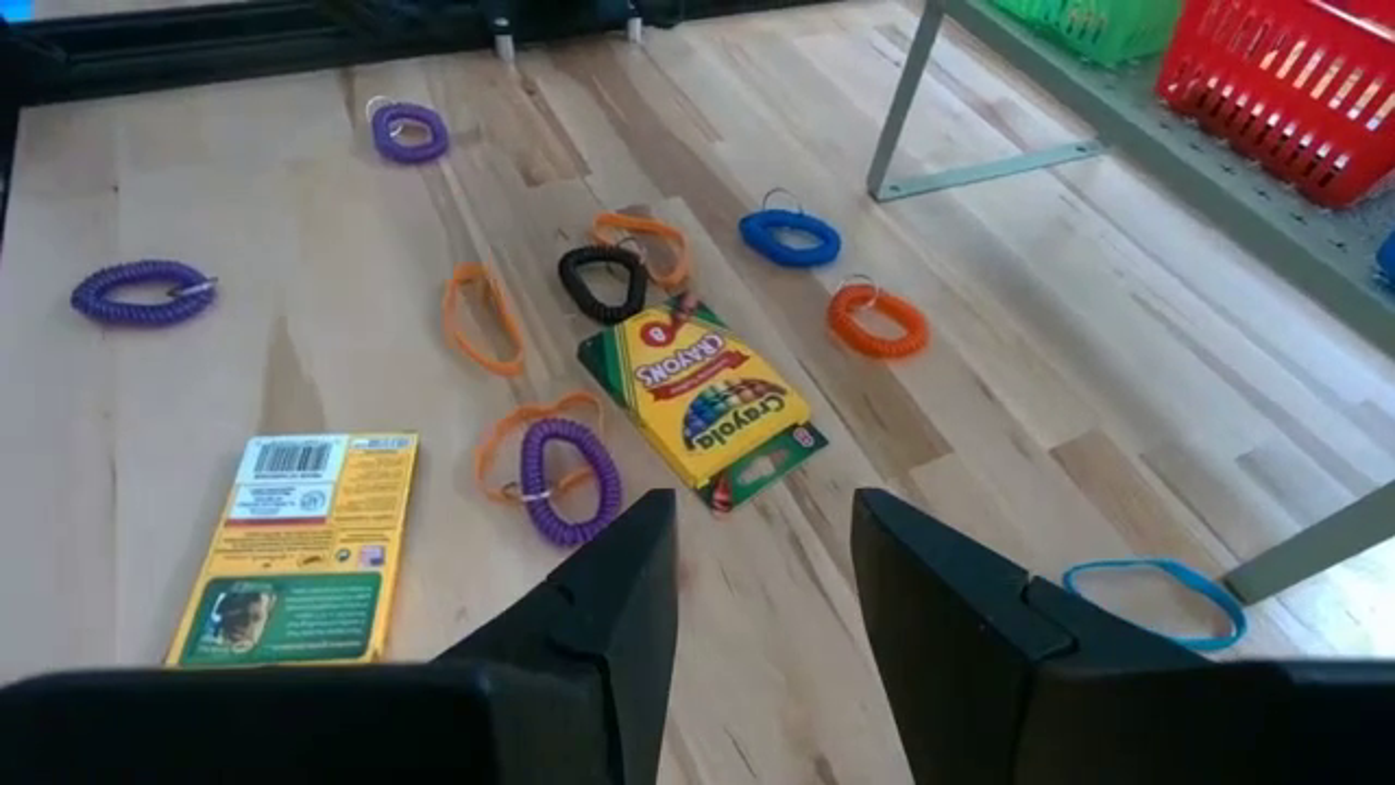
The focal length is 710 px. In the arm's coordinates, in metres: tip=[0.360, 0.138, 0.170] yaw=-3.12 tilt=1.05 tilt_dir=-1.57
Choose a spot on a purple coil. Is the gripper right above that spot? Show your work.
Purple coil: at (563, 526)
Going straight down, the gripper lands at: (724, 763)
Offset right in the image ≈ -0.066 m
Offset up in the image ≈ 0.086 m
Image right, in the arm's axes = (cos(yaw), sin(yaw)) = (cos(-3.12), sin(-3.12)) = (-1.000, -0.022)
Image up, in the arm's axes = (-sin(yaw), cos(yaw)) = (0.022, -1.000)
Move = offset right × image right + offset up × image up = -0.066 × (-1.000, -0.022) + 0.086 × (0.022, -1.000) = (0.068, -0.085) m
New position = tip + move = (0.360, 0.138) + (0.068, -0.085) = (0.428, 0.053) m
Distance to move = √(0.068² + (-0.085)²) = 0.109 m
Lined up (within 0.02 m)? 0.109 ≥ 0.02, so no
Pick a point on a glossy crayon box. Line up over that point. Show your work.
Glossy crayon box: at (709, 402)
Going straight down, the gripper lands at: (724, 763)
Offset right in the image ≈ -0.006 m
Offset up in the image ≈ 0.154 m
Image right, in the arm's axes = (cos(yaw), sin(yaw)) = (cos(-3.12), sin(-3.12)) = (-1.000, -0.022)
Image up, in the arm's axes = (-sin(yaw), cos(yaw)) = (0.022, -1.000)
Move = offset right × image right + offset up × image up = -0.006 × (-1.000, -0.022) + 0.154 × (0.022, -1.000) = (0.009, -0.154) m
New position = tip + move = (0.360, 0.138) + (0.009, -0.154) = (0.369, -0.016) m
Distance to move = √(0.009² + (-0.154)²) = 0.154 m
Already lined up (within 0.02 m)? 0.154 ≥ 0.02, so no
